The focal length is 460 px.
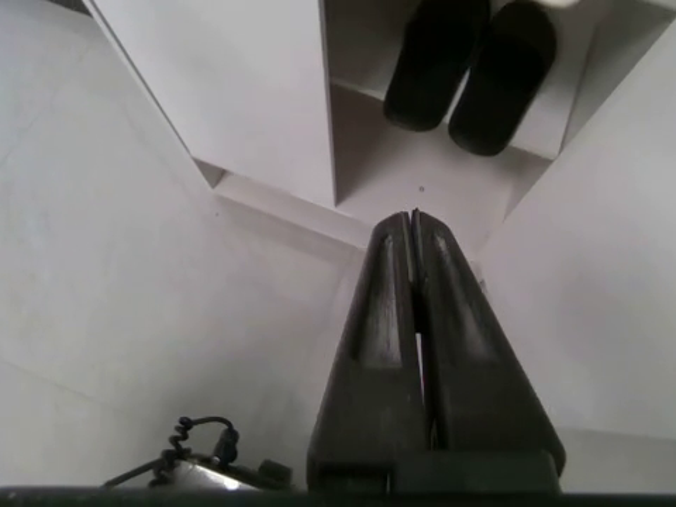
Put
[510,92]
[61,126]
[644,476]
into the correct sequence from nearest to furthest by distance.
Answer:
[510,92]
[644,476]
[61,126]

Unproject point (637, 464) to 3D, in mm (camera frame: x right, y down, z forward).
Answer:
(557, 394, 801)

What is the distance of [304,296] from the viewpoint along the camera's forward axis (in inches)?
37.38

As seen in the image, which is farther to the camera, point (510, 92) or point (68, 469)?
point (68, 469)

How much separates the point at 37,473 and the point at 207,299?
42.6cm

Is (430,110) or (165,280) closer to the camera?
(430,110)

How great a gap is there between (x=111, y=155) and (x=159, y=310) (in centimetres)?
39.6

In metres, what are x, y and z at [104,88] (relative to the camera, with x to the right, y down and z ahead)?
(-0.562, -0.401, 1.146)

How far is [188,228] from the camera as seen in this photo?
3.313 feet

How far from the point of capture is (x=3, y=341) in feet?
3.119

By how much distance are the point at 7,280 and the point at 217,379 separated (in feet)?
1.600

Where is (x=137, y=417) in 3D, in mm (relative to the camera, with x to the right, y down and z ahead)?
(-377, 310, 893)

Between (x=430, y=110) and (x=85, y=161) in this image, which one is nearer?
(x=430, y=110)

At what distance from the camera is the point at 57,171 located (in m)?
1.077

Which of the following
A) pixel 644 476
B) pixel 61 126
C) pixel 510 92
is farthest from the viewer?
pixel 61 126

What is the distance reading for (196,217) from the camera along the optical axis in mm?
1015

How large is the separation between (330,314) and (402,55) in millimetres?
523

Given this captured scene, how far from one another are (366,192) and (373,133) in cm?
12.7

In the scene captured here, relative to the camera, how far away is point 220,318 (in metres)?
0.942

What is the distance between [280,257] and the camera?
3.194 ft

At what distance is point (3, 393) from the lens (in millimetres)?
920

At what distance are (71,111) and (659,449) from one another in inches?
57.69

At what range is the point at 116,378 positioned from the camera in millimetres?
917
